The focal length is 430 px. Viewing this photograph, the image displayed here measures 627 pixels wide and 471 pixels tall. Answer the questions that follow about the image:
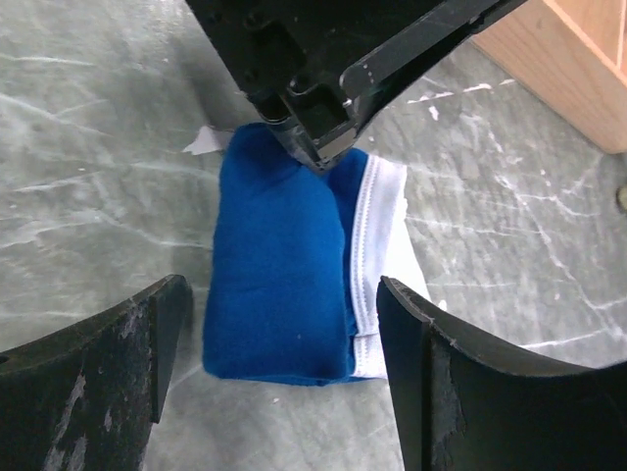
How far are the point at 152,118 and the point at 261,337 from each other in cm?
9.1

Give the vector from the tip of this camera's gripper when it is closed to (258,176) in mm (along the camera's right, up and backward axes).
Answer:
(-9, 40, -5)

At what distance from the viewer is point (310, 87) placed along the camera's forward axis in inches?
3.35

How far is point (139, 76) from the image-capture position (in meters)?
0.16

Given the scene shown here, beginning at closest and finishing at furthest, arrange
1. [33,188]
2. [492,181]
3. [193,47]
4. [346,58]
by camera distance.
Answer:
[346,58] → [33,188] → [193,47] → [492,181]

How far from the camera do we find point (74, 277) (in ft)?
0.46

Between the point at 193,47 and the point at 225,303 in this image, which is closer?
the point at 225,303

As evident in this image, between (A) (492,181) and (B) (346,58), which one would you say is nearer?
(B) (346,58)

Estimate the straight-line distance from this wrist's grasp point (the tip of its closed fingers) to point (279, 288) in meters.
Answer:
0.004

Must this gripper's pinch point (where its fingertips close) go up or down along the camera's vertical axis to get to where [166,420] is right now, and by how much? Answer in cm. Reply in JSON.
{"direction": "down", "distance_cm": 5.1}

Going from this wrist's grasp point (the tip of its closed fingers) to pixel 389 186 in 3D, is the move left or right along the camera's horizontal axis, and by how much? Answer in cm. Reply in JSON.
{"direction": "right", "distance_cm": 4.4}

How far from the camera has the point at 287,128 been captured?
107mm

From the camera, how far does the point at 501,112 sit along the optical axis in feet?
0.95

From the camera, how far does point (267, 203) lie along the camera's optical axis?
15.2 cm

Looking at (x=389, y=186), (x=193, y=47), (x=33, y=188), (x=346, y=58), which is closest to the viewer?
(x=346, y=58)

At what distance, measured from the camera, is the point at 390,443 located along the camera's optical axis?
0.726ft

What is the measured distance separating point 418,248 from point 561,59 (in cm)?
15.5

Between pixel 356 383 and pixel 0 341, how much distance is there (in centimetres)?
14.9

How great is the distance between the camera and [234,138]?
16.1cm

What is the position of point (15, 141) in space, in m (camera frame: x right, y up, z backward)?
(-0.097, 0.030, -0.133)

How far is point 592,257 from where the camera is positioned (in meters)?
0.36

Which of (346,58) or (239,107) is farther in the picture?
(239,107)

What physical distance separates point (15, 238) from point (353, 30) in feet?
0.40

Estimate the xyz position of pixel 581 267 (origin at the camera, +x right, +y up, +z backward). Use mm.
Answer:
(215, -25, -346)

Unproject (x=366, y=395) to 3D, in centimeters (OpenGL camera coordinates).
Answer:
(2.6, -8.0, -21.3)

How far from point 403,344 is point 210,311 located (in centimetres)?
6.7

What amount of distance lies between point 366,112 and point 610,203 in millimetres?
330
